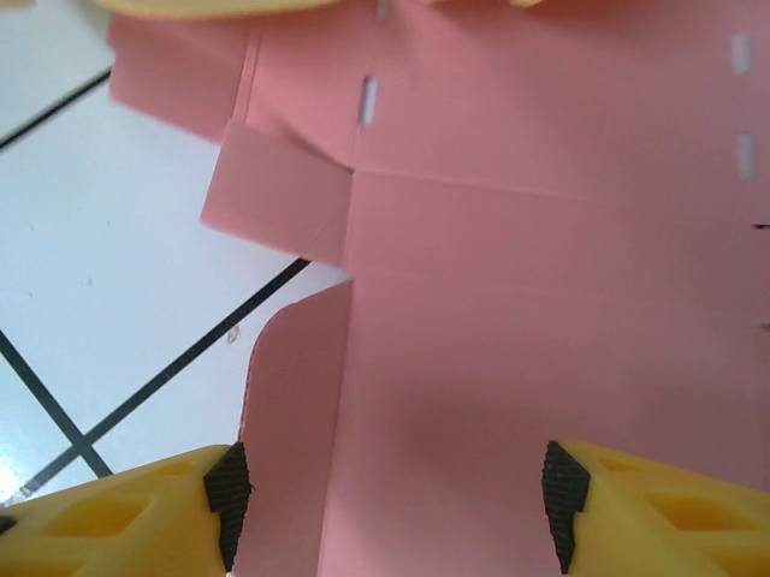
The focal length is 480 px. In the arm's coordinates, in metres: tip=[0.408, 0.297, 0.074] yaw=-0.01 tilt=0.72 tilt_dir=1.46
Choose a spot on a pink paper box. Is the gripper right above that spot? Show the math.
Pink paper box: at (544, 203)
Spot straight below the gripper: (377, 449)
Gap right in the picture ≈ 0.060 m
Gap up in the picture ≈ 0.084 m
Picture right, in the arm's axes = (cos(yaw), sin(yaw)) = (cos(-0.01), sin(-0.01)) = (1.000, -0.010)
Picture up, in the arm's axes = (-sin(yaw), cos(yaw)) = (0.010, 1.000)
Move = gap right × picture right + gap up × picture up = 0.060 × (1.000, -0.010) + 0.084 × (0.010, 1.000) = (0.061, 0.083) m
New position = tip + move = (0.408, 0.297) + (0.061, 0.083) = (0.469, 0.380) m
Length of the move = √(0.061² + 0.083²) = 0.103 m
Lined up (within 0.02 m)? 0.103 ≥ 0.02, so no
